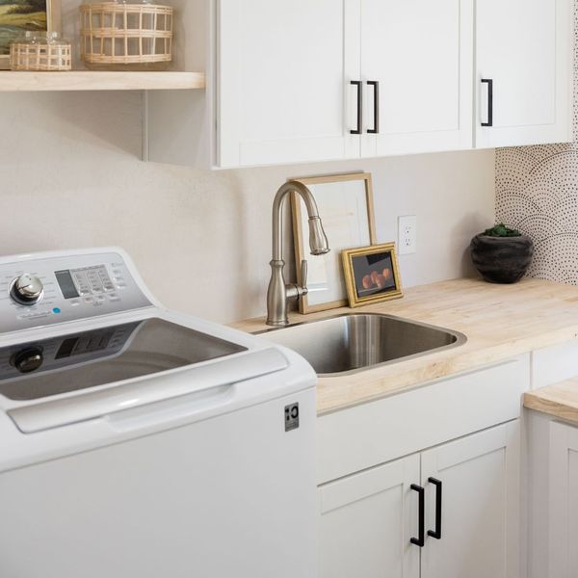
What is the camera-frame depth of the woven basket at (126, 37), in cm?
192.0
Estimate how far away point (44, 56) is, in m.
1.74
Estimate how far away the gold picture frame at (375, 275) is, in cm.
266.4
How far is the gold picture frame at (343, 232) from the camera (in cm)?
259.8
